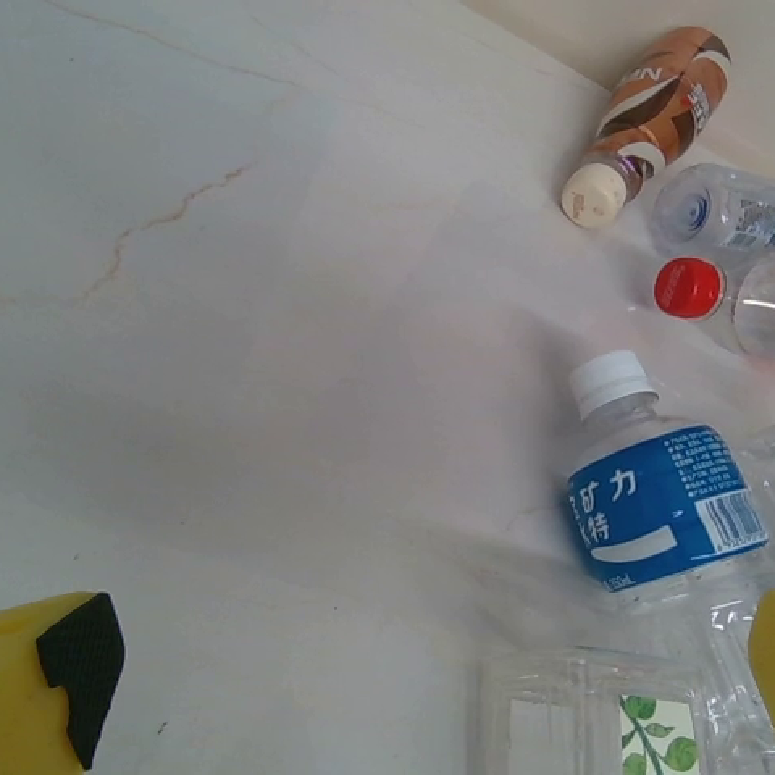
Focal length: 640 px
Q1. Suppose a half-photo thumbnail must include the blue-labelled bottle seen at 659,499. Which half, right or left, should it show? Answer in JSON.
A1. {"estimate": "right"}

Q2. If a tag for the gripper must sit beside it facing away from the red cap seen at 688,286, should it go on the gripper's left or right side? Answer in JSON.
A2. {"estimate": "left"}

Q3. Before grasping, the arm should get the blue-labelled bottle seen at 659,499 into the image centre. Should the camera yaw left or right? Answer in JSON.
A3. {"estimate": "right"}

